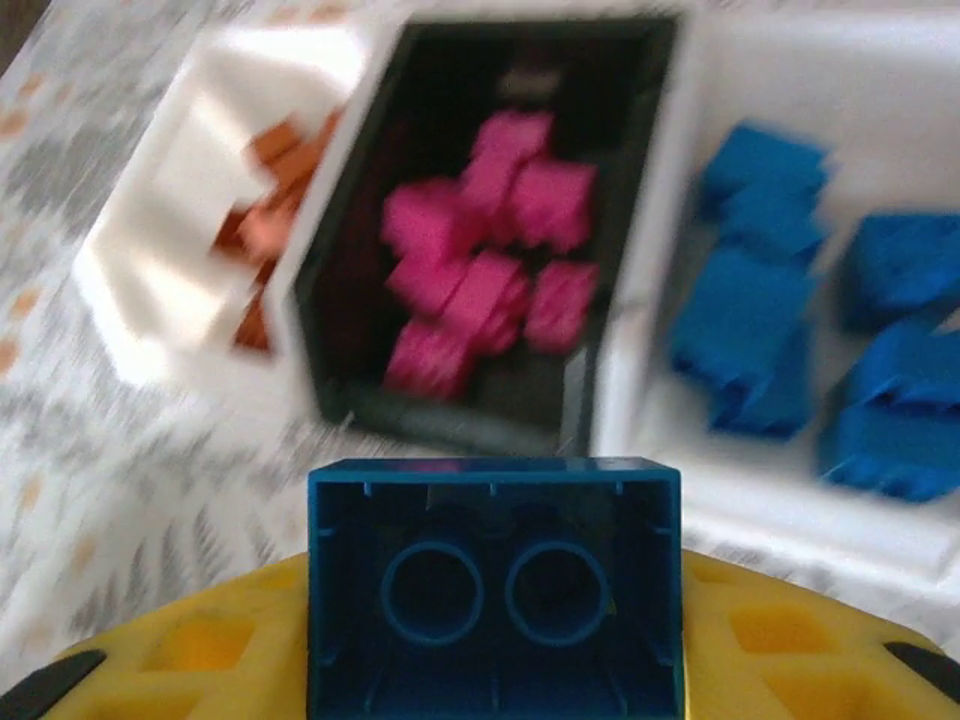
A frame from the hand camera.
Any idea how wide the dark pink brick located at (551, 191) is? (in centimetres) Answer: 3.5 cm
If you measured from the camera, would the blue brick located at (485, 588) or the dark pink brick located at (551, 191) be closer? Answer: The blue brick
